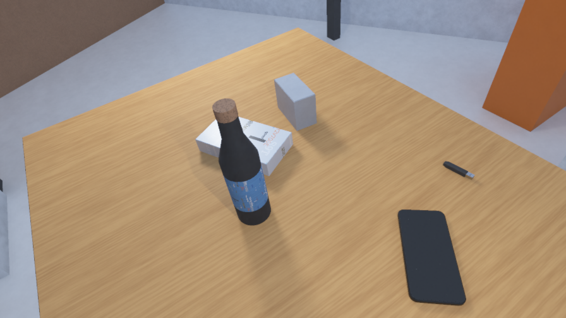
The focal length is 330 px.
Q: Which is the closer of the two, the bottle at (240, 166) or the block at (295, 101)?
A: That would be the bottle.
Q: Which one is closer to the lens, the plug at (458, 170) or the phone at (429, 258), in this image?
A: Should be the phone.
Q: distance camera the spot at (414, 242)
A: Approximately 50.0 cm.
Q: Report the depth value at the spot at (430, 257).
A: It's about 48.2 cm away.
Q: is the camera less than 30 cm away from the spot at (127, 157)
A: No
